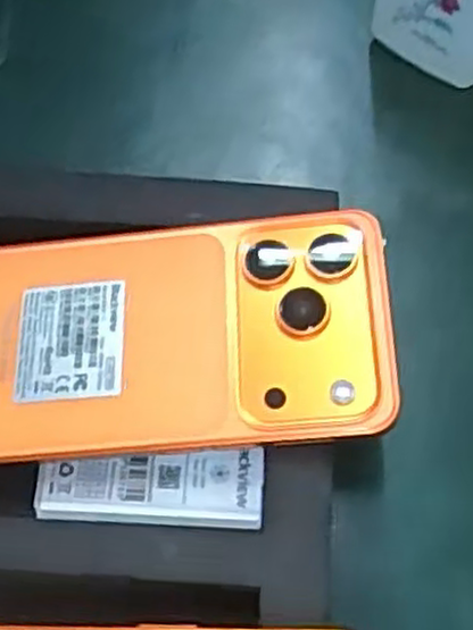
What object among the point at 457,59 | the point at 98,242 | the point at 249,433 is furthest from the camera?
the point at 457,59

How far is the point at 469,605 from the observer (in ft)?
0.869

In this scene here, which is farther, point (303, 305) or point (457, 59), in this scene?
point (457, 59)

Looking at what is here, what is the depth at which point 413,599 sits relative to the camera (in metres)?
0.268

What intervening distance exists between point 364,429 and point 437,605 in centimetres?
7.1

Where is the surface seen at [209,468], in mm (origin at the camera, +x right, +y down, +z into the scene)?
(-9, 50, 271)

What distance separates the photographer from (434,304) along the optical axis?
309 mm

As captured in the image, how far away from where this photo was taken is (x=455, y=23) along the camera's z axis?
0.315 metres

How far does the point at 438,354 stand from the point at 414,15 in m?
0.136

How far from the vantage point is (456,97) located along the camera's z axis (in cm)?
34.4

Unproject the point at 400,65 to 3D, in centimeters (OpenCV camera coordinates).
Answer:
(7.0, -10.6, 34.6)

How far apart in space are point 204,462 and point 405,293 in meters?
0.102

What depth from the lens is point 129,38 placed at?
1.155ft

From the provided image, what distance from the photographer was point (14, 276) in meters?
0.283

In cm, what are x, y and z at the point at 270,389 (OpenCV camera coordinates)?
(1.0, 2.3, 25.0)

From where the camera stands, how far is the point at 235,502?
10.54 inches

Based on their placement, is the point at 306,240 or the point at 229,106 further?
the point at 229,106

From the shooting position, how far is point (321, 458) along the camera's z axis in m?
0.253

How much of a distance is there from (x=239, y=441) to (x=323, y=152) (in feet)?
0.454

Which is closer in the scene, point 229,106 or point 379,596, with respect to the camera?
point 379,596

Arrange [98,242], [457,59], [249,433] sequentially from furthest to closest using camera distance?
[457,59], [98,242], [249,433]

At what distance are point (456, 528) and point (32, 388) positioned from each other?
0.146 metres

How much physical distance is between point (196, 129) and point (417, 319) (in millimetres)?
116
